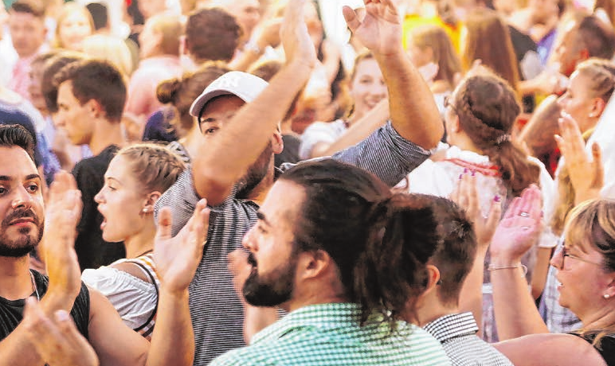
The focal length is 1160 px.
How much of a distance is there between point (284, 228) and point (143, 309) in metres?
1.24

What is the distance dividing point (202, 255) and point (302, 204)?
93cm

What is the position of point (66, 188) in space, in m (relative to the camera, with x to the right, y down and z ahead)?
(-0.56, 0.01, 2.68)

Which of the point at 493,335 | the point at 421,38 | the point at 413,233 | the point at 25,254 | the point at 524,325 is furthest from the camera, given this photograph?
the point at 421,38

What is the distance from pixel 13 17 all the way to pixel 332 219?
6.02 metres

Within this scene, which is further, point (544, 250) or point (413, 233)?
point (544, 250)

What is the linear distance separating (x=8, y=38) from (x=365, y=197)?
7340 mm

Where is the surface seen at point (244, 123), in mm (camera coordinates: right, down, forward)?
(-165, -156, 3045)

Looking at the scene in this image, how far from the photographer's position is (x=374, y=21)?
3.45 metres

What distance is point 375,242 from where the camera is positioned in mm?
2219

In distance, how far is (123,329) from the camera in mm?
2959

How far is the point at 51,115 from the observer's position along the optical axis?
5.97m

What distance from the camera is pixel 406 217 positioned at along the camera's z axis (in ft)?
7.38

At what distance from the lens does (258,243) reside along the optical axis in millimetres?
2286

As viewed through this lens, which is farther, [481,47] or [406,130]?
[481,47]

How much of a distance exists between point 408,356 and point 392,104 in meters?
1.31

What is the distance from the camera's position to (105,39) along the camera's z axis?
694cm

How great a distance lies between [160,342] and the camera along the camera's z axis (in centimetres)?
284

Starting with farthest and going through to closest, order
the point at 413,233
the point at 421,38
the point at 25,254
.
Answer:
the point at 421,38, the point at 25,254, the point at 413,233

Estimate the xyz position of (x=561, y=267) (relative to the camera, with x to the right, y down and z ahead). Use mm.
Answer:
(685, 229, 3194)

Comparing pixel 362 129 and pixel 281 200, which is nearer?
pixel 281 200

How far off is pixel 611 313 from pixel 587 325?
0.07 metres

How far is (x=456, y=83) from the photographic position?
632 cm
